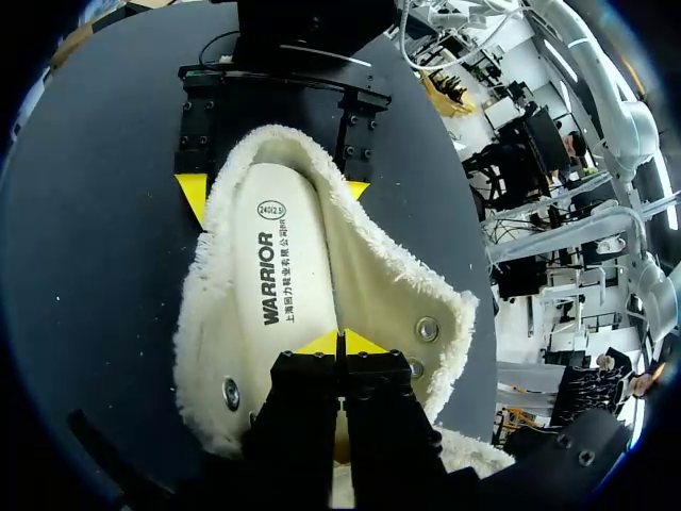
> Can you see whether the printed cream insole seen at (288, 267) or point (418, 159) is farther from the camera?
Point (418, 159), it's more distant.
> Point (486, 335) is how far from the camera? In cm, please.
Estimated at 24.3 centimetres.
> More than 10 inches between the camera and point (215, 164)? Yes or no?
No
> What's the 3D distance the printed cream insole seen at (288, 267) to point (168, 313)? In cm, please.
About 8.4 centimetres apart.
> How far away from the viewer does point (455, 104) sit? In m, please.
I'd say 1.663 metres.
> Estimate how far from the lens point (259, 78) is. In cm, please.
It's 9.2 centimetres away.
